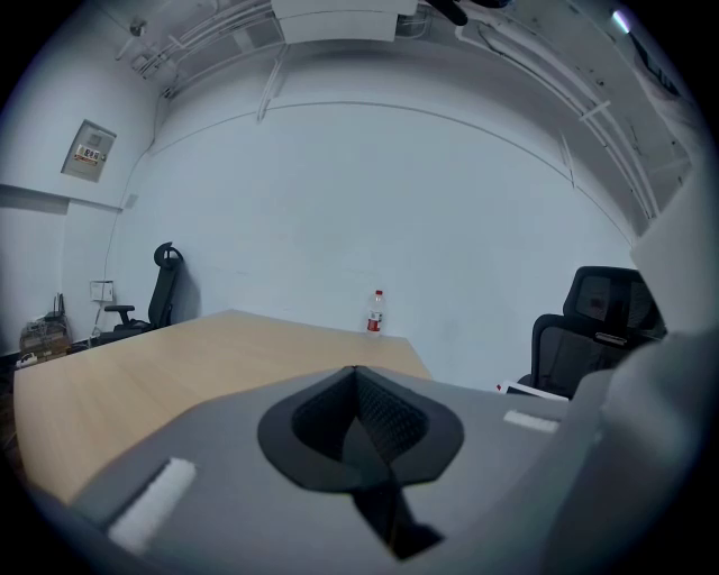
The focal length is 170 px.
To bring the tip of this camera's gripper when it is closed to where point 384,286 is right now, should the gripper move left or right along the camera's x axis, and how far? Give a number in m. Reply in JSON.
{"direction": "right", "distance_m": 0.128}

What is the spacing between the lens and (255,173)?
822mm

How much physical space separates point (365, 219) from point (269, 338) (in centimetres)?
70.6

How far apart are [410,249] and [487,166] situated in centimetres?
79.3

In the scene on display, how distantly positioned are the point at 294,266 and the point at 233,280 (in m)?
0.410

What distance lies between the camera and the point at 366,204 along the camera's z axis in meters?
0.820

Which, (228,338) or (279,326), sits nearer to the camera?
(228,338)

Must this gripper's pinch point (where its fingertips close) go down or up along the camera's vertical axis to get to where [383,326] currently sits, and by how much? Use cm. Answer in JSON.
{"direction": "down", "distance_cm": 15.6}

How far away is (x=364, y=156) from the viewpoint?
2.639ft

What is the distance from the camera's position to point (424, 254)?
2.709 ft

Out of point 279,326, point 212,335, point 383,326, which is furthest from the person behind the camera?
point 383,326

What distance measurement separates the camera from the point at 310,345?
2.055 ft

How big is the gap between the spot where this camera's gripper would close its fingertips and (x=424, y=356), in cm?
88.9

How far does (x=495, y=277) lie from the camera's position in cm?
82.3

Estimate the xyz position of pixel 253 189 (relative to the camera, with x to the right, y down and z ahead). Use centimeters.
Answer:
(-61.2, -56.9, 82.8)

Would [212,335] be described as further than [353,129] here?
No

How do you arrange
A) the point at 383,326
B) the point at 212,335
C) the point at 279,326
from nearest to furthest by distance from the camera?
the point at 212,335 < the point at 279,326 < the point at 383,326

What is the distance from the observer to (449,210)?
0.809 metres

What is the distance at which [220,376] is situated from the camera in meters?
0.331

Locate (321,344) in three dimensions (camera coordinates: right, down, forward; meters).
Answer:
(-0.144, 0.237, 0.656)

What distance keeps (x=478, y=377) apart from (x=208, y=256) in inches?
73.27

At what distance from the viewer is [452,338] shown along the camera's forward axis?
2.774ft

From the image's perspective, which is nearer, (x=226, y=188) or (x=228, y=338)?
(x=228, y=338)

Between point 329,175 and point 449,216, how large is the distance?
0.683 metres

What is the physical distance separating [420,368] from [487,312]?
2.022 ft

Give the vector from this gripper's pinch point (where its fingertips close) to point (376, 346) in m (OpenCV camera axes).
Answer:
(0.076, 0.210, 0.594)

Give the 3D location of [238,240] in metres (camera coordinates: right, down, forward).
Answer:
(-0.687, -0.259, 0.849)
